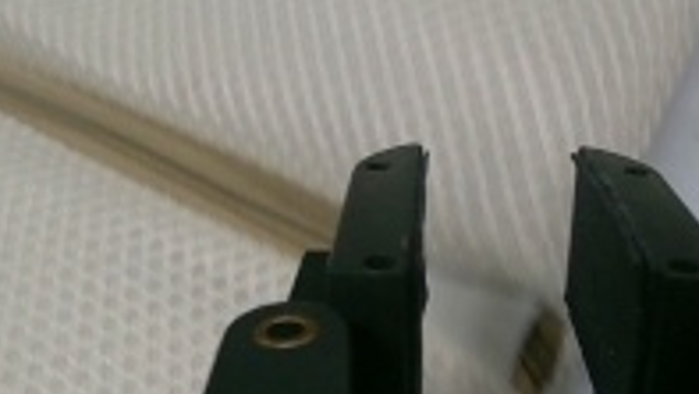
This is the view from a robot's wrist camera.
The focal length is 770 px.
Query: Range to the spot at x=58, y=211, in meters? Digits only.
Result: 0.162
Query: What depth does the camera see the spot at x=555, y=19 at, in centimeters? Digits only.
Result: 14.8
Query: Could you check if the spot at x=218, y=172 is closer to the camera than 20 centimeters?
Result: yes
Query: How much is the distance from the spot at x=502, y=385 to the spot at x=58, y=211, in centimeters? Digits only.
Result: 10.0
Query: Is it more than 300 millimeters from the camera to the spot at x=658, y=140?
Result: no
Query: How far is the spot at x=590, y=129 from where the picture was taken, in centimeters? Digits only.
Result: 12.7
